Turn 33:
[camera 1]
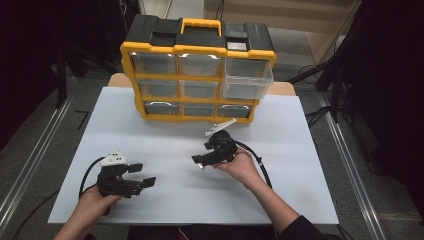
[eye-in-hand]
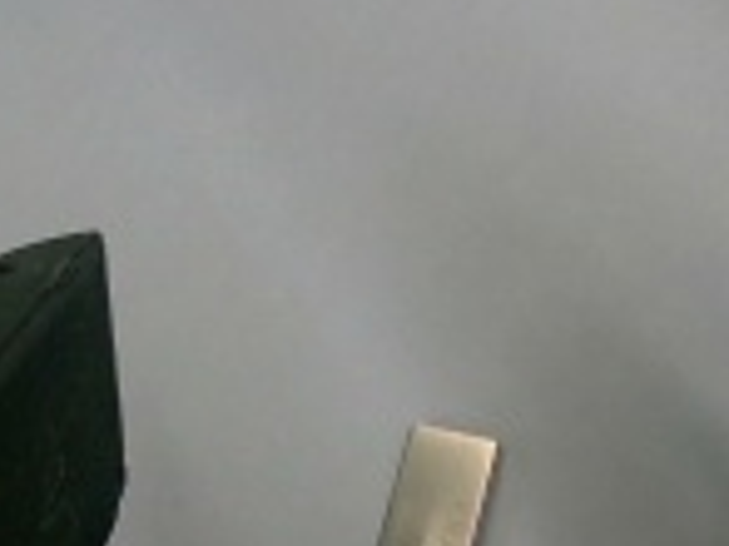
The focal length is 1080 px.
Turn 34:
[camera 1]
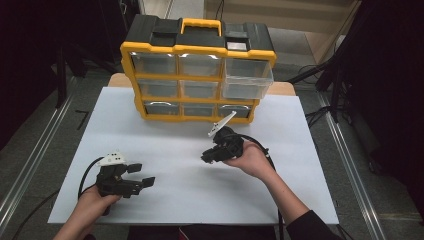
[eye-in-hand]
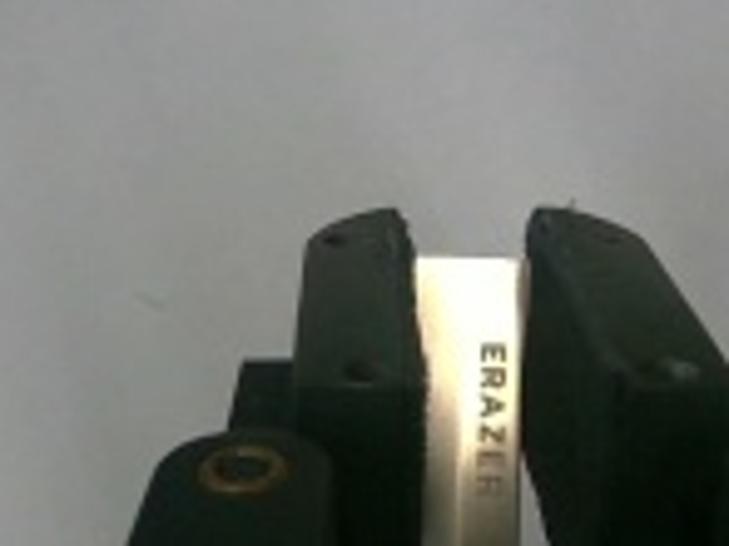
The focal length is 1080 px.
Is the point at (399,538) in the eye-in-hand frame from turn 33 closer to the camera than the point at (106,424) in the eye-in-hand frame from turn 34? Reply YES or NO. YES
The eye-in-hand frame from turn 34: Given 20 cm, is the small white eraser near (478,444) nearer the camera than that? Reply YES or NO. YES
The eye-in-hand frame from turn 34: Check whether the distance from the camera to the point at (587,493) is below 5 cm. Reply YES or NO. NO
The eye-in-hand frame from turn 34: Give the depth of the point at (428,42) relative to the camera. 18.5 cm
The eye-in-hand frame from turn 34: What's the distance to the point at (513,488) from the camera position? 9.3 cm
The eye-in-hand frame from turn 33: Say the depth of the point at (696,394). 13.6 cm
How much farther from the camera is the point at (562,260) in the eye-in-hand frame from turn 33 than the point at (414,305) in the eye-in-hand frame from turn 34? 5.7 cm
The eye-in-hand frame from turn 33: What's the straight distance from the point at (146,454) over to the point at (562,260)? 6.5 cm
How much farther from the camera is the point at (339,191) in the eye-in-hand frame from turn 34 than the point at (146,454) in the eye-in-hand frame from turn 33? 2.7 cm
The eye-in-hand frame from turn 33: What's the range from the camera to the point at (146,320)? 16.2 cm
